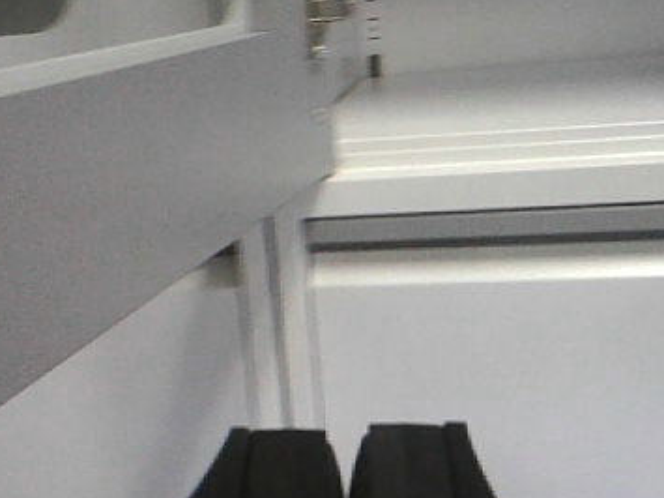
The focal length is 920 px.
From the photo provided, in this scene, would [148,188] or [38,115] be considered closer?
[38,115]

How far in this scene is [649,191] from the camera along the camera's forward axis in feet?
1.83

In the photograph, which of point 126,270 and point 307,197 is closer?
point 126,270

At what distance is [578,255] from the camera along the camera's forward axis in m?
0.59

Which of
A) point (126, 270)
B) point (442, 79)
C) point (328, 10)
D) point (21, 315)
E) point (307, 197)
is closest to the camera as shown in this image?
point (21, 315)

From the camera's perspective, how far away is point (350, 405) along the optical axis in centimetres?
63.6

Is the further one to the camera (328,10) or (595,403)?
(595,403)

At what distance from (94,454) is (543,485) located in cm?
29.9

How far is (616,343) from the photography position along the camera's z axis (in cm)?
58.9

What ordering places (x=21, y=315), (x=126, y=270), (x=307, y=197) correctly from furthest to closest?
(x=307, y=197)
(x=126, y=270)
(x=21, y=315)

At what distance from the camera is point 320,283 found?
2.056ft

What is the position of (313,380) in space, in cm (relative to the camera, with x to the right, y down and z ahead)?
(-1.3, 9.2, 63.9)

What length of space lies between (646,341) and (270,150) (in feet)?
0.92

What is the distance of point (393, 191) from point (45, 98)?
0.33 m

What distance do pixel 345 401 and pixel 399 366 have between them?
4.8 centimetres

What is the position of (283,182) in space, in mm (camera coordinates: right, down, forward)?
(-26, -36, 492)

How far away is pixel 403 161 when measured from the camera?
60.0 centimetres

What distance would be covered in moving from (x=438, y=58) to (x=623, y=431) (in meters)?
0.51

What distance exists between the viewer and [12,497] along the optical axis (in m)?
0.63

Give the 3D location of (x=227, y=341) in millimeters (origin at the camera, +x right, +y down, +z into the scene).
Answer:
(-72, 64, 639)

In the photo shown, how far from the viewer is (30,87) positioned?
0.27m

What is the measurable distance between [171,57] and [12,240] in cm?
12.9

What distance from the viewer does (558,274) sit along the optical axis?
58.9 cm
